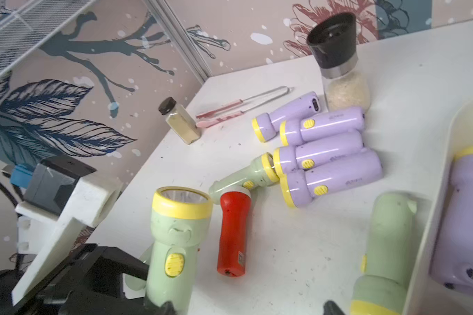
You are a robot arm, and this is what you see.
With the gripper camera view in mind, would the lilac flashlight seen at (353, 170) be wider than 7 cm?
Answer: no
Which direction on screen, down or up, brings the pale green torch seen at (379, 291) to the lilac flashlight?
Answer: up
